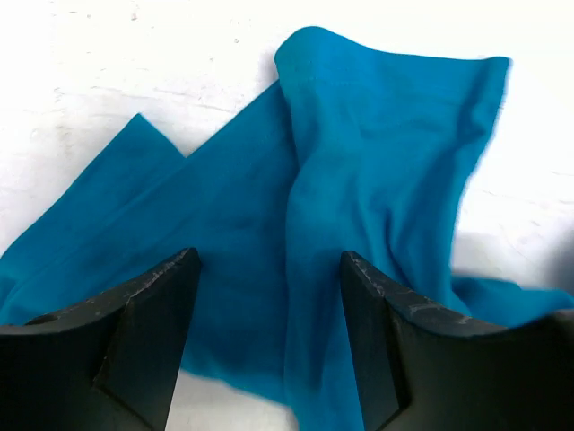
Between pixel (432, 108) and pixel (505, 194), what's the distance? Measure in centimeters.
The distance is about 6.1 cm.
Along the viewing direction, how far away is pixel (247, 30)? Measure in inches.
6.0 in.
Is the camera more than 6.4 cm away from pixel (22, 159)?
Yes
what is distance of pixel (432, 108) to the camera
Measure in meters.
The camera is 0.163 m from pixel (432, 108).
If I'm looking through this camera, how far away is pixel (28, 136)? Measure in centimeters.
14.6 cm from the camera.
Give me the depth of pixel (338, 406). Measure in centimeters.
It's roughly 15.3 cm from the lens.
